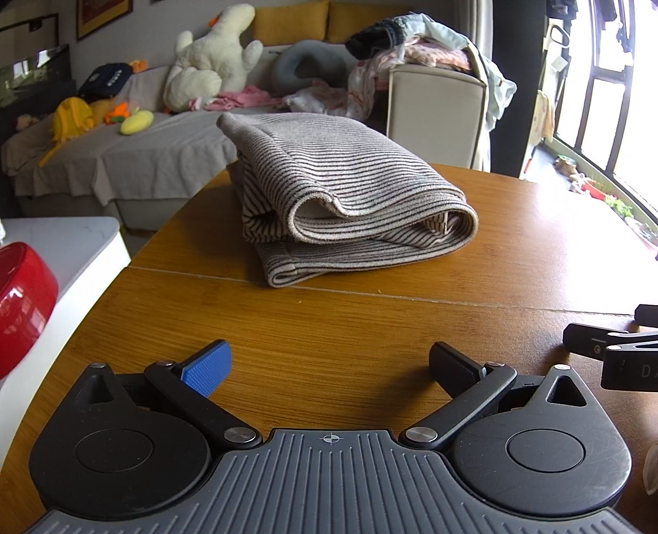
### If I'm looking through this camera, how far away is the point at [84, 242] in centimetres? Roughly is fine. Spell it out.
Forty-four centimetres.

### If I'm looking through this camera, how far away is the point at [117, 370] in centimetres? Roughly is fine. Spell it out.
Fourteen centimetres.

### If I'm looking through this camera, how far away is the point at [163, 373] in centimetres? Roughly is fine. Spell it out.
Eight centimetres.

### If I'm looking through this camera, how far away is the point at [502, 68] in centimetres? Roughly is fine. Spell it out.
Eighty-four centimetres.

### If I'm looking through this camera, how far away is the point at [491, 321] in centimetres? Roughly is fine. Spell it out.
Seventeen centimetres.

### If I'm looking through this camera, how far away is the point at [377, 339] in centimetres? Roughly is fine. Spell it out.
Sixteen centimetres.

